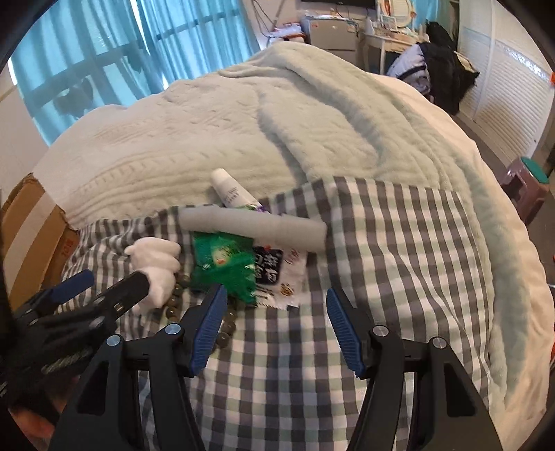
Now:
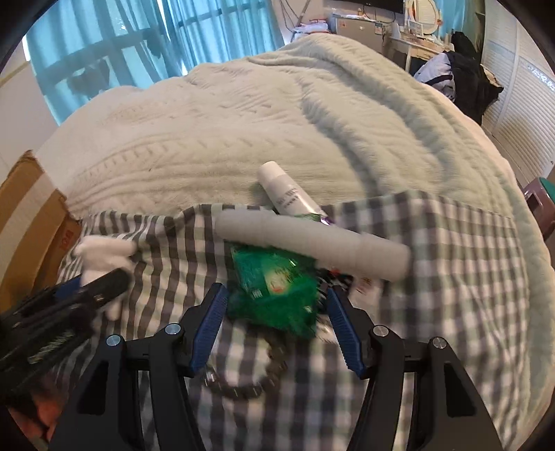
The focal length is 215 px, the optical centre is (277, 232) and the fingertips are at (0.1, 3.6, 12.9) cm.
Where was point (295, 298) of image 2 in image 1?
[236, 270]
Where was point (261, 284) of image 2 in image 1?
[209, 259]
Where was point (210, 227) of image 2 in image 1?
[178, 223]
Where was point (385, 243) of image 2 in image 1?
[303, 221]
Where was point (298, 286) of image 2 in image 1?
[238, 260]
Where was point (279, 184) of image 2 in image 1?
[225, 185]
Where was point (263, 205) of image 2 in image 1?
[215, 202]
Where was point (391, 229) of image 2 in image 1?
[311, 210]
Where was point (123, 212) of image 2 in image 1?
[114, 219]
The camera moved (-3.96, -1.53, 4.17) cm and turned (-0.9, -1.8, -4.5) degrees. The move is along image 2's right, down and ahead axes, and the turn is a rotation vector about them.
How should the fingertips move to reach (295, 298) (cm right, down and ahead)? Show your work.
Match in image 1: (236, 270)
Lens distortion: small
Corrected for the turn = (236, 270) rotated by (0.9, 1.8, 4.5) degrees = (240, 263)
Shift in x = 240 - 295 = -55 px
Pixels from centre = 240 - 277 = -37 px
Depth = (focal length * move right - pixels from centre * move ahead) / shift = (215 * (-3.96) - (-37) * 4.17) / (-55) = (-851.4 - (-154.29)) / (-55) = -697.11 / (-55) = 12.7 cm
Right of the camera ≈ 1.1 cm
Down from the camera ≈ 4.1 cm
Offset = (right, down, depth) - fingertips = (1.1, 4.1, 12.7) - (0.1, 3.6, 12.9) = (1.0, 0.5, -0.2) cm
Would the fingertips close on that exact spot? yes
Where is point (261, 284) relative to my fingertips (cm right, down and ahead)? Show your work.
Match in image 1: (209, 259)
Lens distortion: small
Corrected for the turn = (209, 259) rotated by (0.9, 1.8, 4.5) degrees = (215, 250)
Shift in x = 215 - 261 = -46 px
Pixels from centre = 215 - 277 = -62 px
Depth = (focal length * move right - pixels from centre * move ahead) / shift = (215 * (-3.96) - (-62) * 4.17) / (-46) = (-851.4 - (-258.54)) / (-46) = -592.86 / (-46) = 12.9 cm
Right of the camera = (x - centre x) * depth / focal length = (261 - 277) * 12.9 / 215 = -1.0 cm
Down from the camera = (y - centre y) * depth / focal length = (284 - 232) * 12.9 / 215 = 3.1 cm
Offset = (right, down, depth) - fingertips = (-1.0, 3.1, 12.9) - (0.1, 3.6, 12.9) = (-1.1, -0.5, 0.0) cm
Would the fingertips close on that exact spot? yes
